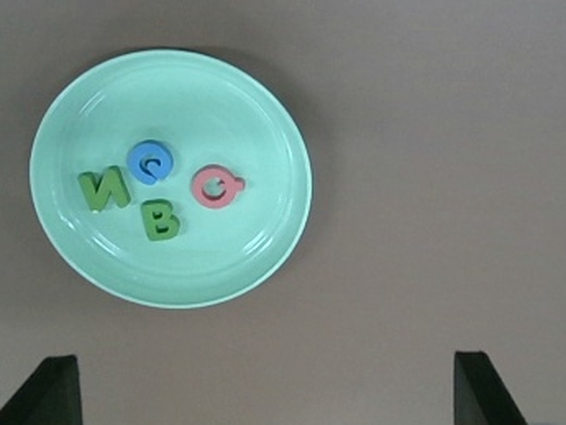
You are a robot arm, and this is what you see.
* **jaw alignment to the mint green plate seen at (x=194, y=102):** Left by 7 centimetres and up by 5 centimetres.
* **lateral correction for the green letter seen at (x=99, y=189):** Left by 14 centimetres.
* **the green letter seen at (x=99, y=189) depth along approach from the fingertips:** 30 centimetres.
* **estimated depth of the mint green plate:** 45 centimetres.
